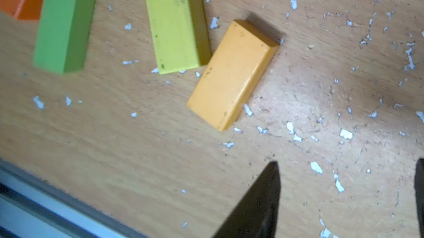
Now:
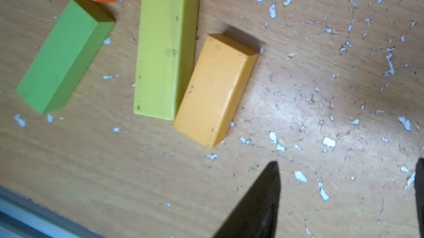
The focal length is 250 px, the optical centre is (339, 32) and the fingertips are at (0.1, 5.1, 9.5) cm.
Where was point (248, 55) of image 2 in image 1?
[270, 45]
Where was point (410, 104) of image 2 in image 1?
out of view
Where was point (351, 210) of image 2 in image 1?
[366, 202]
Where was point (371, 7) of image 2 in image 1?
[393, 1]
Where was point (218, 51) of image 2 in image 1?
[241, 38]
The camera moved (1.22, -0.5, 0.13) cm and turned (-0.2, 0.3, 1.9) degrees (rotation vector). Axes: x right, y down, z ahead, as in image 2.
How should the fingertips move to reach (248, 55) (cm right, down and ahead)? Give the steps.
In image 1: (270, 45)
Lens distortion: small
Without the rotation = (270, 45) rotated by (0.2, -0.3, -1.9) degrees = (269, 46)
Disparity in x = 269 - 248 = 21 px
Pixels from centre = 269 - 339 = -70 px
Depth = (focal length * move right - pixels from centre * move ahead) / disparity = (250 * 1.22 - (-70) * 0.13) / 21 = (305 - (-9.1)) / 21 = 314.1 / 21 = 15.0 cm
Right of the camera = (x - centre x) * depth / focal length = (248 - 339) * 15.0 / 250 = -5.5 cm
Down from the camera = (y - centre y) * depth / focal length = (55 - 32) * 15.0 / 250 = 1.4 cm
From the fingertips = (right, down, depth) - fingertips = (-5.5, 1.4, 15.0) - (0.1, 5.1, 9.5) = (-5.6, -3.7, 5.5) cm
Would the fingertips close on that exact spot? no
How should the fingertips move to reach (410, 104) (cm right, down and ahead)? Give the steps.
In image 1: out of view, so can't triangulate
Estimated depth ~ 15.3 cm
Right of the camera ~ 4.3 cm
Down from the camera ~ 4.1 cm
From the fingertips = (right, down, depth) - fingertips = (4.3, 4.1, 15.3) - (0.1, 5.1, 9.5) = (4.2, -1.0, 5.8) cm
Would the fingertips close on that exact spot? no
